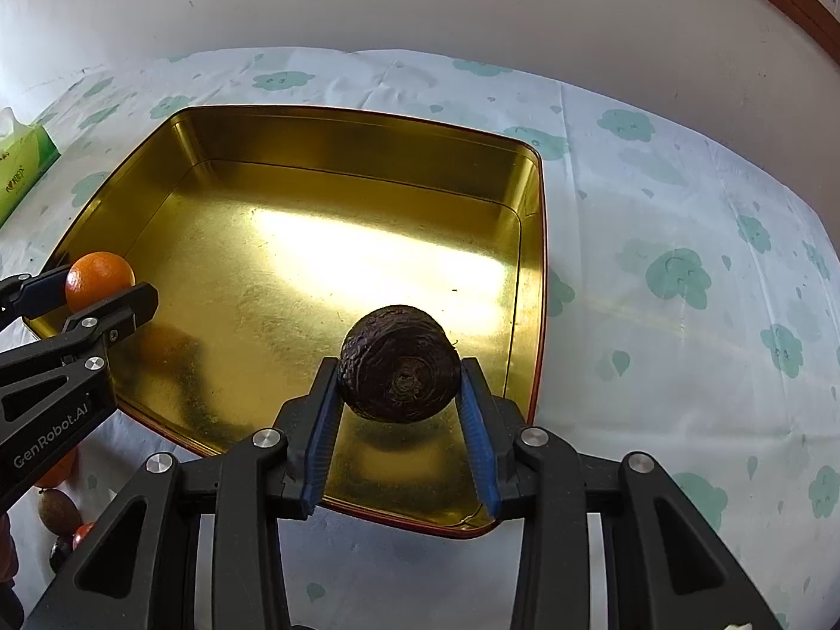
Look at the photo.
1. If a strip of tape covers one side edge of the picture far enough to hide the dark wrinkled fruit at (x=399, y=369) but not the orange at (x=98, y=275), which edge is it on: left or right?
Right.
2. Is a left pan the correct fix for the orange at (x=98, y=275) being off-centre?
Yes.
3. Does dragging the gold tin tray at (x=270, y=226) rightward take it away from the middle of the image?
No.
